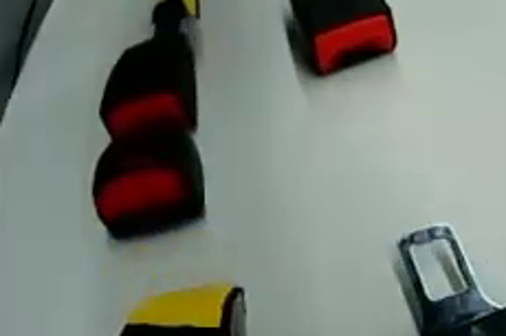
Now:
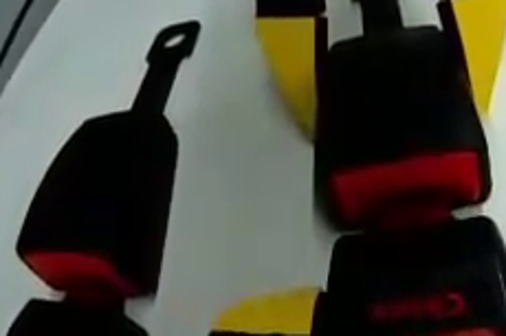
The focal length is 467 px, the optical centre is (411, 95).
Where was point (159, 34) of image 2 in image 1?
[154, 8]
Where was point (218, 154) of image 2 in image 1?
[221, 56]
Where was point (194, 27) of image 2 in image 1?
[180, 0]
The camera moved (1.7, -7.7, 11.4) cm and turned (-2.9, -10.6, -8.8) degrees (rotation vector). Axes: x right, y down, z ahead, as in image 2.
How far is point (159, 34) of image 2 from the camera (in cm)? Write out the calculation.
Match in image 1: (154, 8)
Lens distortion: too large to triangulate
Depth by eye ≈ 23.7 cm
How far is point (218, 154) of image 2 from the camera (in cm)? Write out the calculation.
Match in image 1: (221, 56)
Lens distortion: too large to triangulate
Depth by eye ≈ 17.6 cm
